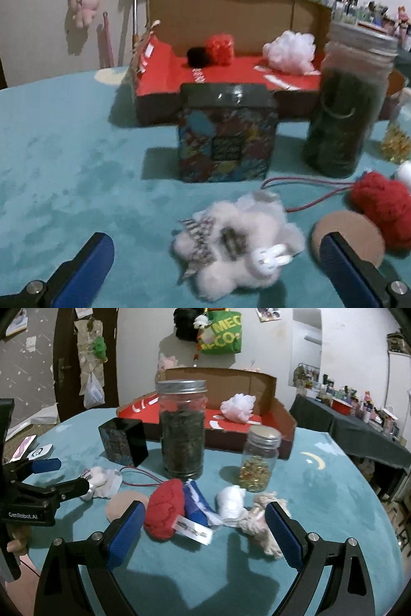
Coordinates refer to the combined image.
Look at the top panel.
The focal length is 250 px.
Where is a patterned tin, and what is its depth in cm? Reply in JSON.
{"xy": [227, 136], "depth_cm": 16.8}
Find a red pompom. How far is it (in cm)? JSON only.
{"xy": [219, 49], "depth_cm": 38.7}
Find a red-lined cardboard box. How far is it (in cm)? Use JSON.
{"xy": [244, 76], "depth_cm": 37.6}
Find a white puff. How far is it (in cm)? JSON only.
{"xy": [289, 49], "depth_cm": 38.2}
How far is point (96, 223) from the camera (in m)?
0.15
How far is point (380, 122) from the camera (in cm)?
29.8
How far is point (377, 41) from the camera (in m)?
0.13
